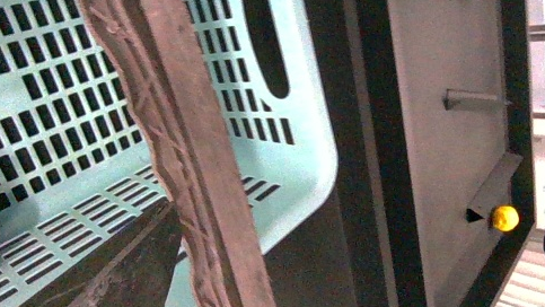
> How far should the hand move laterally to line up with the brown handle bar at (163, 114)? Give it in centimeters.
left: 5.8
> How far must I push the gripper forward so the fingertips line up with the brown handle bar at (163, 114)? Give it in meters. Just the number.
0.046
